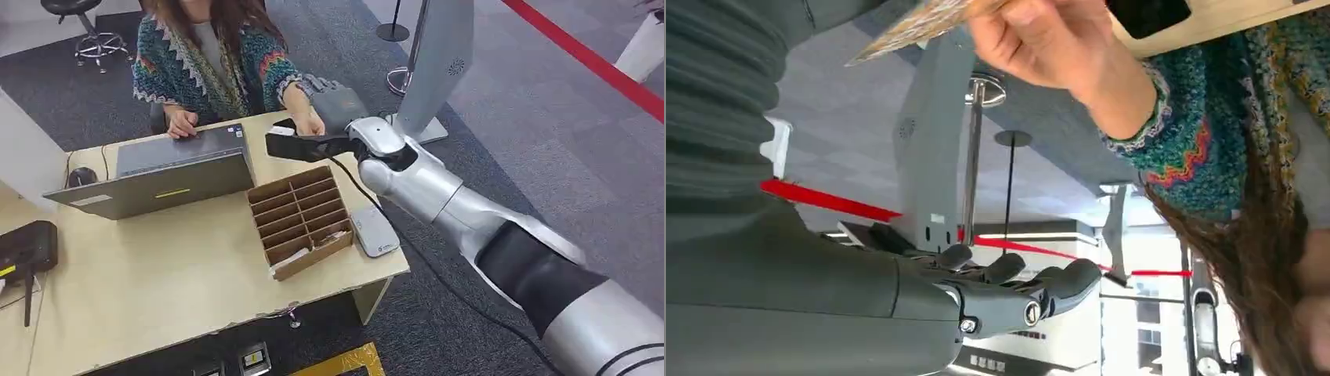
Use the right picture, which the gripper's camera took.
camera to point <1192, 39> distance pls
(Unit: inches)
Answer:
Approx. 17.9 in
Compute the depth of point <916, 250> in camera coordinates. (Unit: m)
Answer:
Approx. 1.149 m
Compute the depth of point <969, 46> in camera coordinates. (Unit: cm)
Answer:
Approx. 152.3 cm
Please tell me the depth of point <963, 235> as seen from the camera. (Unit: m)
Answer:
Approx. 1.789 m
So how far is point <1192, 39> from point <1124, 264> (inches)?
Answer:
Approx. 131.2 in
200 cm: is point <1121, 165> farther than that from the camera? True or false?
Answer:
True
